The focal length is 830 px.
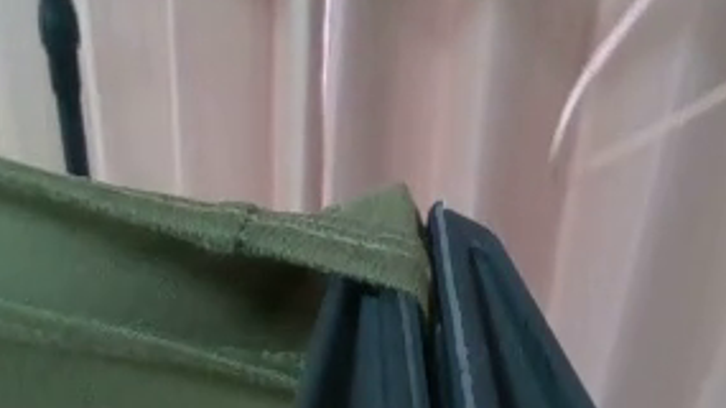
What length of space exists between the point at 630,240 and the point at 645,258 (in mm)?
24

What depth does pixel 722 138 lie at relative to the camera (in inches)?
29.99

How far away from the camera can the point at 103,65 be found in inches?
40.94

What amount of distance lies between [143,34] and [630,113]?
548 mm

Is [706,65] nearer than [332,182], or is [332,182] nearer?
[706,65]

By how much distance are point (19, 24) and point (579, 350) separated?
79.0 cm

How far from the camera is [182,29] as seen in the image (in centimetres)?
91.7

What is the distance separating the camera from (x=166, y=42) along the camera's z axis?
955mm

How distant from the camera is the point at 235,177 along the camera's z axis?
1006 mm

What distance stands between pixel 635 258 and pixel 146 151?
0.606 metres

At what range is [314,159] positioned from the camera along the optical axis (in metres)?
0.948

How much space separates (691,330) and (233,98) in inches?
21.98

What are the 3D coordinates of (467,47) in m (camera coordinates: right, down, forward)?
(0.102, -0.151, 0.823)

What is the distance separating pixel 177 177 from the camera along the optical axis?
3.374 feet

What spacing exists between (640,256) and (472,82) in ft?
0.811

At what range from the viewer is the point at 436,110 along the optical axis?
0.874m

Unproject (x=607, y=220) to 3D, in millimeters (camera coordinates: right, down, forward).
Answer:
(250, 18, 850)

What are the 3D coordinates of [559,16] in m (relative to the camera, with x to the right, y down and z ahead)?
(0.178, -0.169, 0.767)

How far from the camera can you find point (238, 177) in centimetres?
100.6
